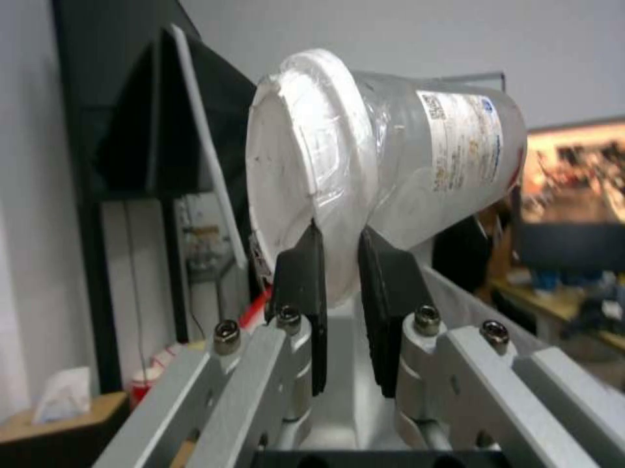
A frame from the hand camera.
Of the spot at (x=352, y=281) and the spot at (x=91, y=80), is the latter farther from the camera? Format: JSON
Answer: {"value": true}
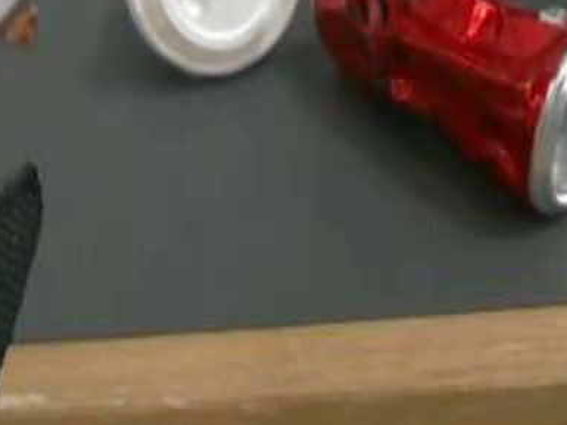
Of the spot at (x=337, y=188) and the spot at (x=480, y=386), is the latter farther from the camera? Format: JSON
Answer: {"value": false}
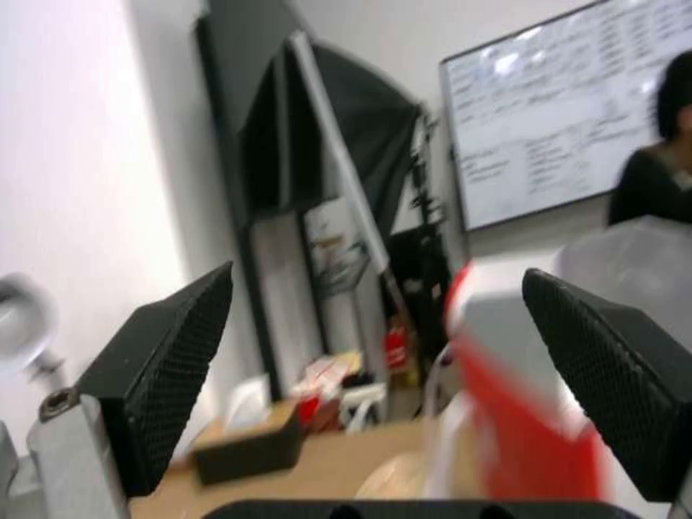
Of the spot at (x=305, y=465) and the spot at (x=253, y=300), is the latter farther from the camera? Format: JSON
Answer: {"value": true}
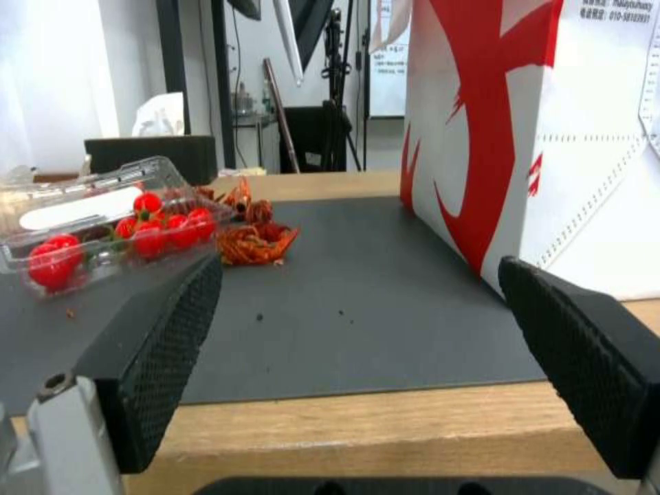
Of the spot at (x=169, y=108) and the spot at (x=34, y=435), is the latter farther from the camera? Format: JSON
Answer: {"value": false}
